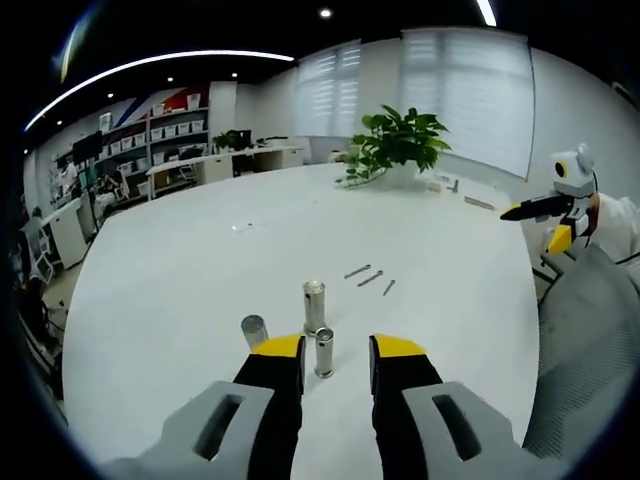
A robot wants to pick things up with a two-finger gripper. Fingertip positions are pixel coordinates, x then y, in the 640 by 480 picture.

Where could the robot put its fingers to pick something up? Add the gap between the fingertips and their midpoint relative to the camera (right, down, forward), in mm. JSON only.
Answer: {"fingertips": [[303, 353], [344, 355]], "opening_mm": 35, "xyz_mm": [-7, 94, 162]}

